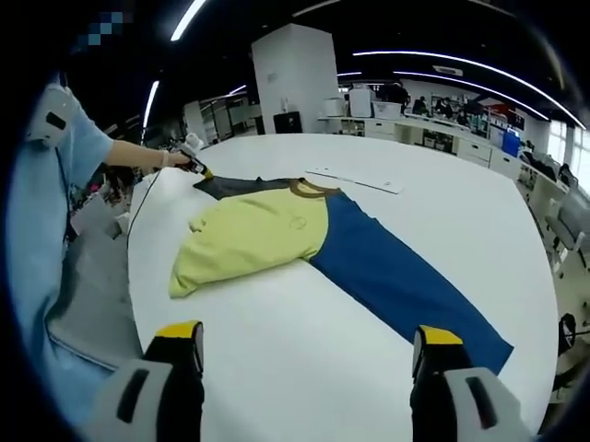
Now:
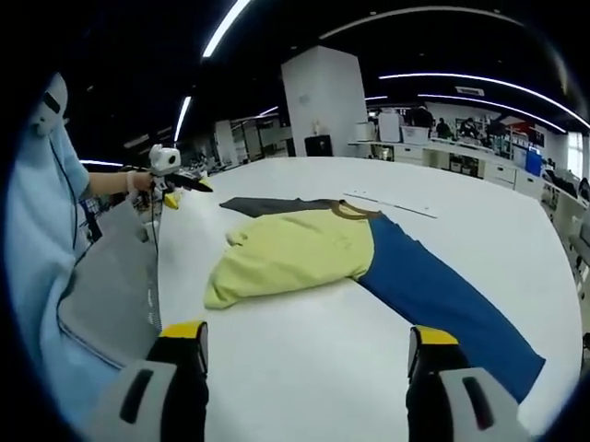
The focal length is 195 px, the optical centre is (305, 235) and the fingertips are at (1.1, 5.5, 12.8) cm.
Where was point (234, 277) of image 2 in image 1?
[193, 265]
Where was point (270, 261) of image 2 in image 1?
[226, 247]
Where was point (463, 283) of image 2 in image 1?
[419, 261]
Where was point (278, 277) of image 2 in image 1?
[233, 262]
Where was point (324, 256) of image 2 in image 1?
[277, 238]
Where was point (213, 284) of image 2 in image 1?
[175, 274]
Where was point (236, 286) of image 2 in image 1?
[194, 274]
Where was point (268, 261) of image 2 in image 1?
[224, 246]
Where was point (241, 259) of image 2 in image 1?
[198, 246]
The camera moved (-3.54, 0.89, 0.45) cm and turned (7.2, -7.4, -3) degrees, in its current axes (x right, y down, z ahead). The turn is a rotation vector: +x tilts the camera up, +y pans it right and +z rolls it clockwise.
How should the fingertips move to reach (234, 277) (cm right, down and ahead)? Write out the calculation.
In image 1: (193, 265)
Lens distortion: too large to triangulate
Depth ≈ 26.1 cm
Right of the camera ≈ -10.0 cm
Down from the camera ≈ 6.0 cm
Offset = (right, down, depth) − fingertips = (-10.0, 6.0, 26.1) − (1.1, 5.5, 12.8) = (-11.1, 0.5, 13.3) cm
Between the fingers? no
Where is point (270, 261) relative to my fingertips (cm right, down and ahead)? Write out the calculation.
In image 1: (226, 247)
Lens distortion: too large to triangulate
Depth ≈ 27.2 cm
Right of the camera ≈ -4.9 cm
Down from the camera ≈ 3.8 cm
Offset = (right, down, depth) − fingertips = (-4.9, 3.8, 27.2) − (1.1, 5.5, 12.8) = (-6.0, -1.7, 14.4) cm
Between the fingers? no
